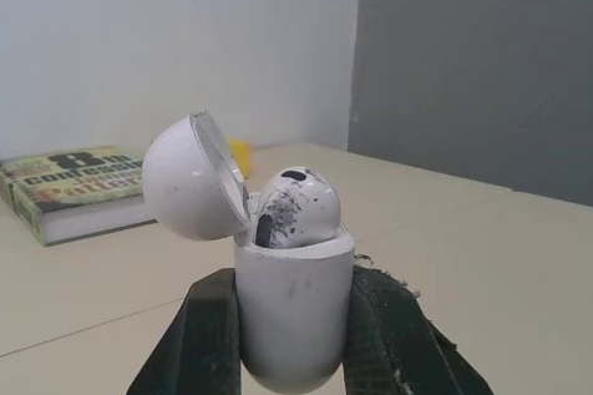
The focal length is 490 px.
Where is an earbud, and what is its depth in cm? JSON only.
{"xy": [300, 204], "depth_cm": 7.7}
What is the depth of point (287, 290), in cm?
7.6
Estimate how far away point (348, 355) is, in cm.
8.4
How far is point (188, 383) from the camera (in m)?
0.063
